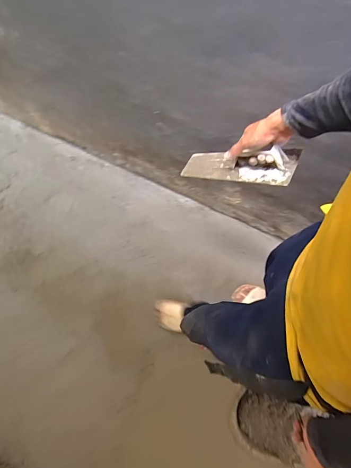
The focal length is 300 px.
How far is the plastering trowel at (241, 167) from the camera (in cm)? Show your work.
Edge pixels: (183, 168), (296, 168)
True size: about 27.5 cm
Size in pixels = 296 - 183 = 113 px
Depth = focal length * true size / size in pixels = 300 * 27.5 / 113 = 73.0 cm
